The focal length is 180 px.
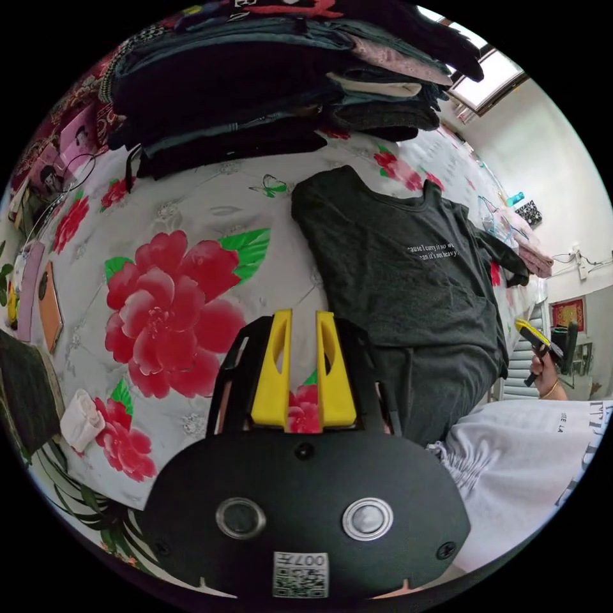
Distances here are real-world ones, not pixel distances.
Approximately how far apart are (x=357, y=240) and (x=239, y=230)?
164 millimetres

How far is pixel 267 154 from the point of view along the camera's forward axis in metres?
0.246

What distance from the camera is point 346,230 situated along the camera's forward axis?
241 millimetres

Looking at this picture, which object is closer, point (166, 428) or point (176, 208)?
point (166, 428)

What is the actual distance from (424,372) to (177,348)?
1.136 ft

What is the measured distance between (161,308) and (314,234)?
215mm

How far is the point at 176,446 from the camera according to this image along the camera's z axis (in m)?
0.149

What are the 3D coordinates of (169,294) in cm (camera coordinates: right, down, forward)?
(-16.8, -2.0, 18.0)

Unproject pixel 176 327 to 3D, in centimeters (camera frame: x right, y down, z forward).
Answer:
(-15.4, 1.9, 17.7)

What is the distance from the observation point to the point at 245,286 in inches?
8.06

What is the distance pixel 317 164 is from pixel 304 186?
9.3 centimetres

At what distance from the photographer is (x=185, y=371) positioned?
0.173m

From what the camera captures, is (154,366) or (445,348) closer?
(154,366)

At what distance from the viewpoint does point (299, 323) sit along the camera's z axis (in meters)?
0.214

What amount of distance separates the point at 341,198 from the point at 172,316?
0.300m

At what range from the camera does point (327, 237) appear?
8.90 inches

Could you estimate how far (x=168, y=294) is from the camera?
179 mm

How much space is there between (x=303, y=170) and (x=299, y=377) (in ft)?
1.084

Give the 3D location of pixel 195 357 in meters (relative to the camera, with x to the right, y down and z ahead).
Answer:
(-0.129, 0.053, 0.178)

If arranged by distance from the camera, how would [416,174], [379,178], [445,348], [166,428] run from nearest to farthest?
1. [166,428]
2. [445,348]
3. [379,178]
4. [416,174]

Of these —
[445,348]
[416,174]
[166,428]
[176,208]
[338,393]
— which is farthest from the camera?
[416,174]

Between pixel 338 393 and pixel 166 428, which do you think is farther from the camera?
pixel 166 428

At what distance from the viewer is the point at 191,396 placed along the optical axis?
0.170 metres
